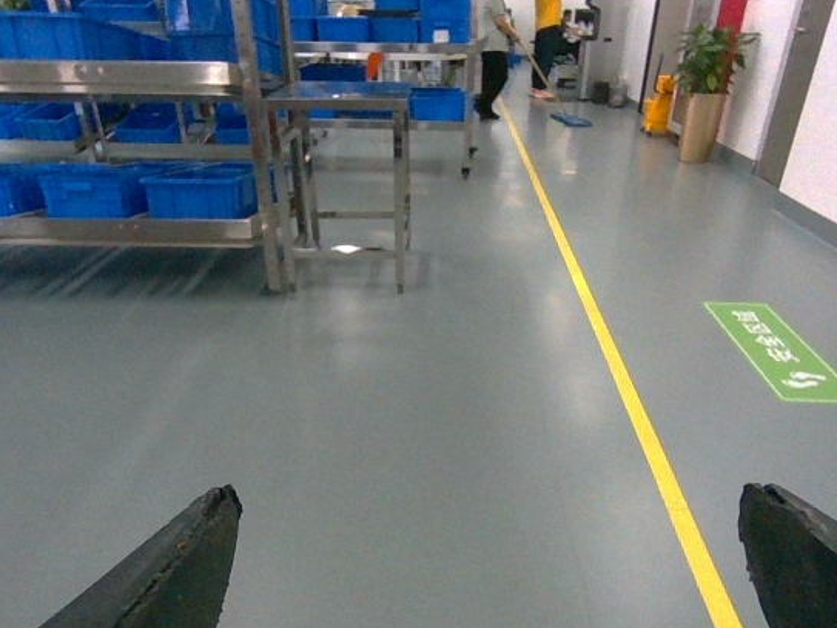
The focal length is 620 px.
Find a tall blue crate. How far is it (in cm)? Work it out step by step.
Position in the image: (221, 190)
Endpoints: (147, 191), (255, 191)
Apparent span = 255 - 147 = 108 px
Real span ≈ 39.7 cm
Depth = focal length * real span / apparent span = 620 * 39.7 / 108 = 227.9 cm
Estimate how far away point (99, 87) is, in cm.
213.5
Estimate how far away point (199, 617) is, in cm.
8.7
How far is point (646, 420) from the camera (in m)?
1.868
